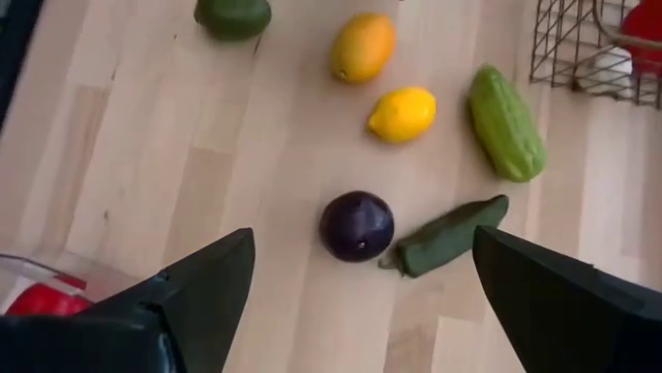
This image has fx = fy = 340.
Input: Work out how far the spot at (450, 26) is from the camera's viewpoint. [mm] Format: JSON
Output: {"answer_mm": 385}
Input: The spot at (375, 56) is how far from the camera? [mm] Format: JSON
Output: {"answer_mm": 319}
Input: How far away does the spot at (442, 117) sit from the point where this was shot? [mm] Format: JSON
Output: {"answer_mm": 371}
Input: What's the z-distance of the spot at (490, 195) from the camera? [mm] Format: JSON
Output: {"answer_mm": 364}
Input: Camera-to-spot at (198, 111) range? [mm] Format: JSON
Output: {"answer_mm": 356}
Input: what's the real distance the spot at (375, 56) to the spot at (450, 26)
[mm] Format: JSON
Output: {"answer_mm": 131}
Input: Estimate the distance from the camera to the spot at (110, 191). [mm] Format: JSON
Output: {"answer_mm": 340}
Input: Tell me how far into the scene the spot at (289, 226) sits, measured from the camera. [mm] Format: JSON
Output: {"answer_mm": 346}
